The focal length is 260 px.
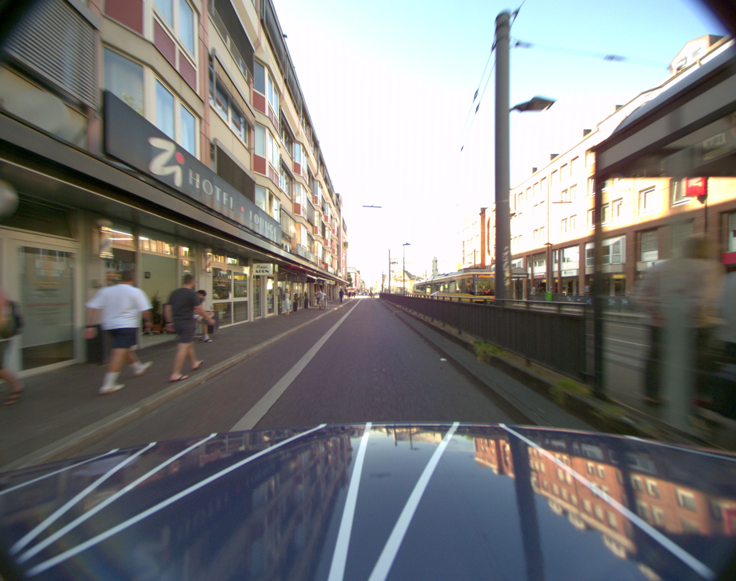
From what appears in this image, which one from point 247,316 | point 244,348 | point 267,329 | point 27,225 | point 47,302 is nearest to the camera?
point 47,302

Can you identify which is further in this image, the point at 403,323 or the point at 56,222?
the point at 403,323

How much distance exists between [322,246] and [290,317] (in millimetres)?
14894

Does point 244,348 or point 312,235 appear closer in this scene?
point 244,348

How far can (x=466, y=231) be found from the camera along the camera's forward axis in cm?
5915

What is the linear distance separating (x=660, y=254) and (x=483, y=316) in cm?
2496

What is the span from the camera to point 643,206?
69.5ft

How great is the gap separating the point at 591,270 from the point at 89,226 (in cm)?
3373

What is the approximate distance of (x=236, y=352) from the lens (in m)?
6.85

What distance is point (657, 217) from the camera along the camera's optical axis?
1977 cm

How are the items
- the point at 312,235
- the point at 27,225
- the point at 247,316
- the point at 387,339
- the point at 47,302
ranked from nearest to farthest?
the point at 47,302
the point at 27,225
the point at 387,339
the point at 247,316
the point at 312,235

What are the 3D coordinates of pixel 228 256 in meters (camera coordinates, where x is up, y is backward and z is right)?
(1.40, -9.82, -5.36)

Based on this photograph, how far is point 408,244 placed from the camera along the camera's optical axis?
17.9 m

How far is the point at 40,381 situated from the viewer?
4.31m

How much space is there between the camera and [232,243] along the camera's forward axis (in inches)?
338

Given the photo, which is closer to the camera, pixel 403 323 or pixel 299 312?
pixel 403 323

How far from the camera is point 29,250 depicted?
418cm

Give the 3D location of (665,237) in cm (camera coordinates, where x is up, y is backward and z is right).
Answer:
(417, -1949, 2233)

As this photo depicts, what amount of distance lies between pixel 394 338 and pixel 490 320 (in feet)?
14.7

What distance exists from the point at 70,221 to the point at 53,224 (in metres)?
0.36

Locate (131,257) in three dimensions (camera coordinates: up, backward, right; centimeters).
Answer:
(83, -598, -550)

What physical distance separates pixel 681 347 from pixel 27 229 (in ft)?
30.6

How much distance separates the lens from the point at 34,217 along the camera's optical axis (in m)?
4.82
